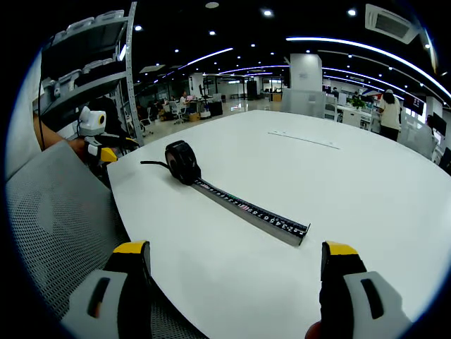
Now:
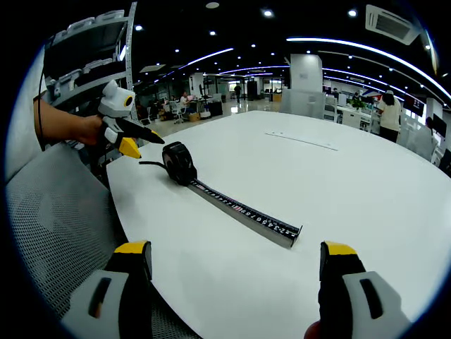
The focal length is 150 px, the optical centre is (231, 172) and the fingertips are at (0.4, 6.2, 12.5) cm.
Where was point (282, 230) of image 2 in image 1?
[290, 228]
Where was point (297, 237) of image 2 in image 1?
[305, 235]
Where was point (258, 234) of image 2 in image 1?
[266, 233]
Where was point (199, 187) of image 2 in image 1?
[204, 186]
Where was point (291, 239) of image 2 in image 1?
[299, 237]
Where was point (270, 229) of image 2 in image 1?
[278, 228]
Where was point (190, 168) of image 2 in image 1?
[194, 167]
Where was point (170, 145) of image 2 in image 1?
[173, 144]
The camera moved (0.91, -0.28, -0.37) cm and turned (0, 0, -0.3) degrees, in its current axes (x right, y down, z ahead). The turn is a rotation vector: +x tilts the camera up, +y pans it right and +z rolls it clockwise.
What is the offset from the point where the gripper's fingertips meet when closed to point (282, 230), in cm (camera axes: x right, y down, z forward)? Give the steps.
Match in image 1: (290, 228)
Lens distortion: too large to triangulate
Depth by eye ≈ 18.2 cm
Right of the camera ≈ 6.8 cm
Down from the camera ≈ 7.7 cm
From the fingertips = (right, down, depth) − fingertips = (6.8, 7.7, 18.2) − (0.4, 6.2, 12.5) = (6.4, 1.5, 5.7) cm
Would closing now pinch that exact spot? no
